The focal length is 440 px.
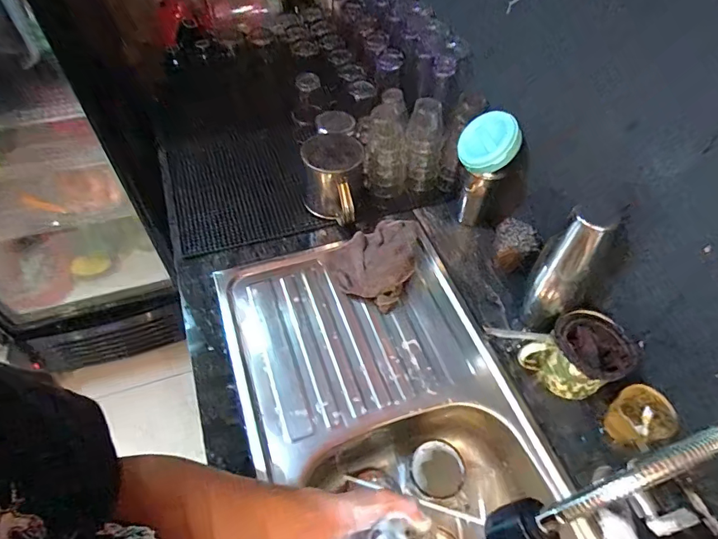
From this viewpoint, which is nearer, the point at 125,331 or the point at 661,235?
the point at 661,235

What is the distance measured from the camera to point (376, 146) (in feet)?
2.670

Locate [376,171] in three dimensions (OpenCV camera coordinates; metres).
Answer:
(0.031, -0.179, 0.812)

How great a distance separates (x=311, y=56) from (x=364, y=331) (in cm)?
71.3

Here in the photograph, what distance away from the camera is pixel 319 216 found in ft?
2.929

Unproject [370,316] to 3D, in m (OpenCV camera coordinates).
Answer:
(0.019, 0.079, 0.750)

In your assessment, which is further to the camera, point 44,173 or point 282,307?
point 44,173

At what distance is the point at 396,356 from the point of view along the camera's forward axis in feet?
2.316

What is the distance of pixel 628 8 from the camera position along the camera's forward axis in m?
0.567

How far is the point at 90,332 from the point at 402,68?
1211 mm

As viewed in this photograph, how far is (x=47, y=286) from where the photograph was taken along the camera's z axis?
1.297 m

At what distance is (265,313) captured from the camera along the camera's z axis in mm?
747

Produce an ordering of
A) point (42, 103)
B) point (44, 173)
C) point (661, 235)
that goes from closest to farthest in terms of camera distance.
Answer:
1. point (661, 235)
2. point (42, 103)
3. point (44, 173)

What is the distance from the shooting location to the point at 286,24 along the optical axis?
1081 millimetres

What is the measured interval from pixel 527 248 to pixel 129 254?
1.185 metres

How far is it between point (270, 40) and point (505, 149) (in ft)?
2.374

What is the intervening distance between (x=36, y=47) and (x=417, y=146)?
697mm

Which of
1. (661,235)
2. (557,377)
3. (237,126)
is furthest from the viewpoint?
(237,126)

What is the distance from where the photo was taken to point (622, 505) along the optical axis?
58.2cm

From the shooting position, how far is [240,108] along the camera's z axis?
129.0 cm

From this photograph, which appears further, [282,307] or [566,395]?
[282,307]

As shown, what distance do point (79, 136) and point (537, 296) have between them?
1.008 metres

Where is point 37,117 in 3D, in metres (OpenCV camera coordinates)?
(-0.644, -0.304, 0.884)
